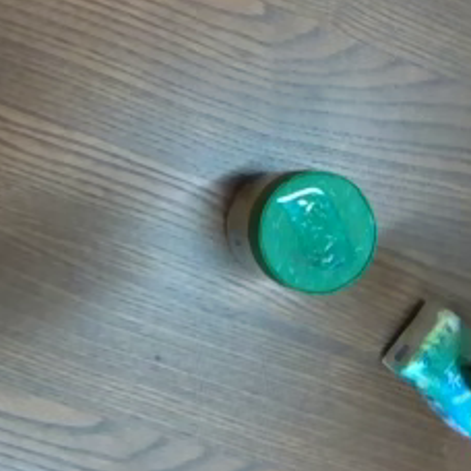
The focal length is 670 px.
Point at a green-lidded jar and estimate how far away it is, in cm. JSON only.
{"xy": [304, 230], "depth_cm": 35.1}
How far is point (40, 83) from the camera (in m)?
0.42
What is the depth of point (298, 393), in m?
0.44
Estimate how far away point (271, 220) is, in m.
0.35
